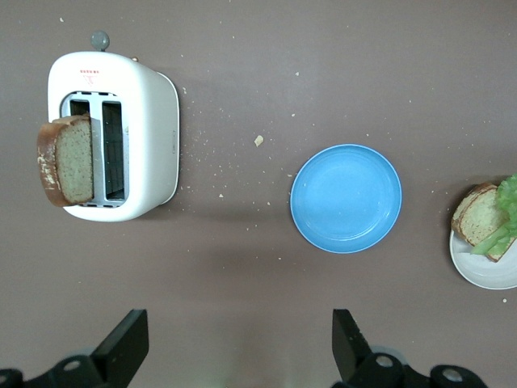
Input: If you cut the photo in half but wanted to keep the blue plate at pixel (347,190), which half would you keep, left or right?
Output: right
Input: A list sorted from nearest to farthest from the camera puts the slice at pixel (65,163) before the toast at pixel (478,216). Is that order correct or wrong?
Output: correct
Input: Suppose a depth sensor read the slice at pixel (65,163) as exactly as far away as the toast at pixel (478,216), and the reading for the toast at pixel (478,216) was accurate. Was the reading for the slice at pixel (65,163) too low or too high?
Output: too high
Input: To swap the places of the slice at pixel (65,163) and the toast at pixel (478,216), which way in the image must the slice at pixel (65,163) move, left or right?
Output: right
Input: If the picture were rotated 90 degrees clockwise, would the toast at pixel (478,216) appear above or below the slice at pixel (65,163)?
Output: below
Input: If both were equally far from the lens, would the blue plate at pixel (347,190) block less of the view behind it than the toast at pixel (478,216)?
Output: no
